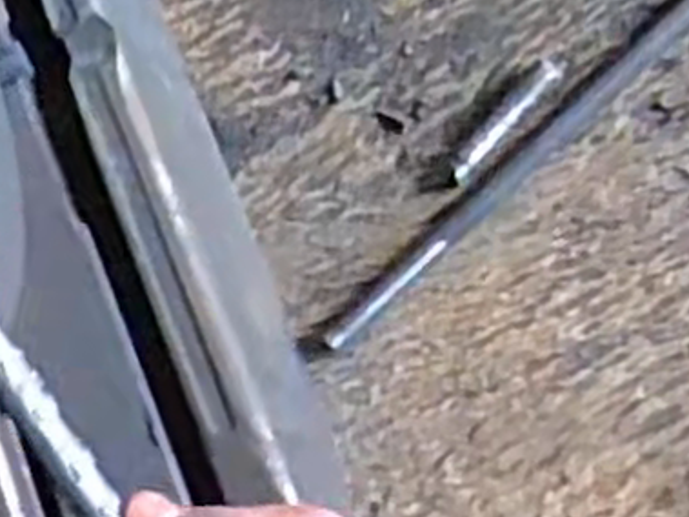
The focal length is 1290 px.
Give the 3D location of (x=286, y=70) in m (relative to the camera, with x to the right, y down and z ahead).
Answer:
(-0.026, -0.085, 0.583)

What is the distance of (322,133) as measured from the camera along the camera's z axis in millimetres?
576

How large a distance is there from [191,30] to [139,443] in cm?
19.7

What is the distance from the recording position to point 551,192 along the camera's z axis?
547 millimetres

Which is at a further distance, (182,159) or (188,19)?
(188,19)

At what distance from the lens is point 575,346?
1.766 feet

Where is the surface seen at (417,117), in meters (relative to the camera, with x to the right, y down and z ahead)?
(0.032, -0.062, 0.565)

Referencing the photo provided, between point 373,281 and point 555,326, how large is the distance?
0.081 metres

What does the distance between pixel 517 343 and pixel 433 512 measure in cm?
7.9

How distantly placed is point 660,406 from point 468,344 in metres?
0.086

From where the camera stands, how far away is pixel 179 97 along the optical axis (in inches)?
22.33

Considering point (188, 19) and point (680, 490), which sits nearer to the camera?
point (680, 490)

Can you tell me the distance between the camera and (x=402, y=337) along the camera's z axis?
1.823 feet

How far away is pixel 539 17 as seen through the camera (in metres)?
0.559

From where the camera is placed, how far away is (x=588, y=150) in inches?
21.46

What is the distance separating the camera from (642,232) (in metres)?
0.538

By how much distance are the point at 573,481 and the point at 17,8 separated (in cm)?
29.9

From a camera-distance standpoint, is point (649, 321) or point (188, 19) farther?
point (188, 19)

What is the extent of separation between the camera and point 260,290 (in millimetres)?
551

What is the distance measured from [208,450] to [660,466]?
18.4 cm

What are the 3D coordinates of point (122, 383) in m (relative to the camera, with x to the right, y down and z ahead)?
(-0.085, 0.048, 0.512)
